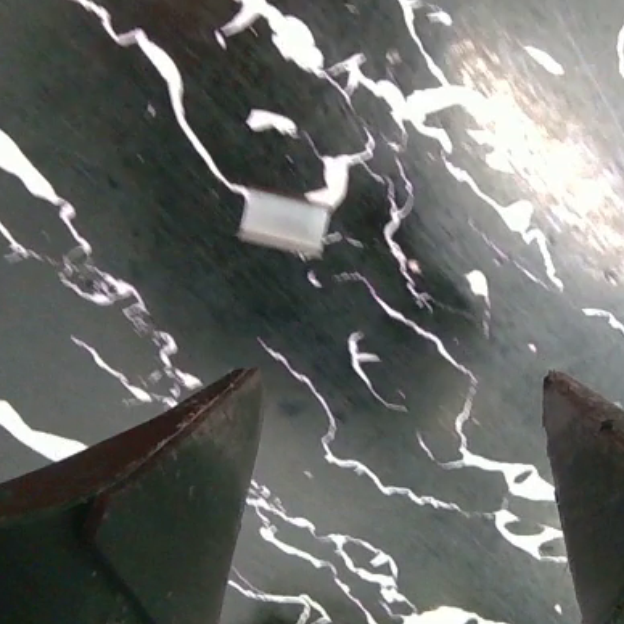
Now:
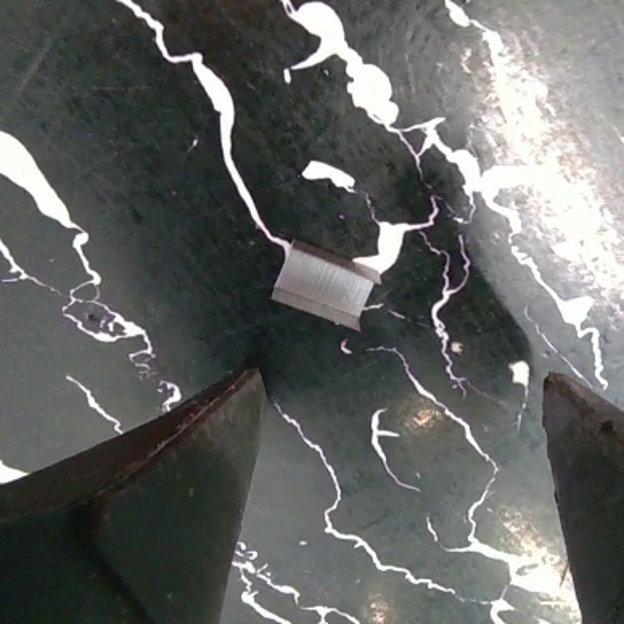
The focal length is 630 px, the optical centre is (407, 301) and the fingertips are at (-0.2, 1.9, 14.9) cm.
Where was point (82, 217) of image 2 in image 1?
[66, 192]
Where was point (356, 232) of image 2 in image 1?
[304, 170]
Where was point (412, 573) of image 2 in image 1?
[415, 492]
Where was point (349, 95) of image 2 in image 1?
[276, 47]
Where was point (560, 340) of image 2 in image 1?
[508, 246]
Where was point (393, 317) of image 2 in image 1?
[350, 244]
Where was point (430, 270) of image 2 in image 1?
[376, 196]
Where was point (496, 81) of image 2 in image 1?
[403, 15]
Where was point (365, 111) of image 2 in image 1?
[293, 60]
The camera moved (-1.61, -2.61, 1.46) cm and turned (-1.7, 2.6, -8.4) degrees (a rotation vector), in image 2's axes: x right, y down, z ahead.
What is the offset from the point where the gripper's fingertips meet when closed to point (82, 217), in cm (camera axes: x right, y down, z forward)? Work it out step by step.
Same point in image 1: (66, 192)
Lens distortion: small
Corrected for the turn = (66, 192) rotated by (1.7, -2.6, 8.4) degrees = (48, 117)
Shift in y = 117 - 217 = -100 px
Pixels from centre = 117 - 301 = -184 px
Depth = (focal length * move down - pixels from centre * move ahead) / shift = (630 * (-2.61) - (-184) * 1.46) / (-100) = (-1644.3 - (-268.64)) / (-100) = -1375.66 / (-100) = 13.8 cm
Right of the camera = (x - centre x) * depth / focal length = (82 - 407) * 13.8 / 630 = -7.1 cm
Down from the camera = (y - centre y) * depth / focal length = (217 - 301) * 13.8 / 630 = -1.8 cm
From the fingertips = (right, down, depth) - fingertips = (-7.1, -1.8, 13.8) - (-0.2, 1.9, 14.9) = (-6.9, -3.7, -1.1) cm
Would closing now pinch that exact spot? no
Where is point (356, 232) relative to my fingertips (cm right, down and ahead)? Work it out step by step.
Same point in image 1: (304, 170)
Lens distortion: small
Corrected for the turn = (304, 170) rotated by (1.7, -2.6, 8.4) degrees = (296, 133)
Shift in y = 133 - 232 = -99 px
Pixels from centre = 133 - 301 = -168 px
Depth = (focal length * move down - pixels from centre * move ahead) / shift = (630 * (-2.61) - (-168) * 1.46) / (-99) = (-1644.3 - (-245.28)) / (-99) = -1399.02 / (-99) = 14.1 cm
Right of the camera = (x - centre x) * depth / focal length = (356 - 407) * 14.1 / 630 = -1.1 cm
Down from the camera = (y - centre y) * depth / focal length = (232 - 301) * 14.1 / 630 = -1.5 cm
From the fingertips = (right, down, depth) - fingertips = (-1.1, -1.5, 14.1) - (-0.2, 1.9, 14.9) = (-0.9, -3.4, -0.8) cm
Would closing now pinch that exact spot? no
